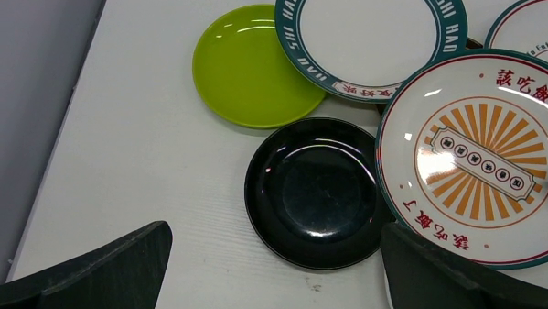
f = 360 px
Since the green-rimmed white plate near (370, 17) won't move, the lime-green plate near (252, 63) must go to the right in the image to meet it.
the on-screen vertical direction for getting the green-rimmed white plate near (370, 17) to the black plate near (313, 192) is down
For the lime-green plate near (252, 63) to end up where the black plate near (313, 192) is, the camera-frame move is 2.5 inches right, 5.5 inches down and 1.6 inches back.
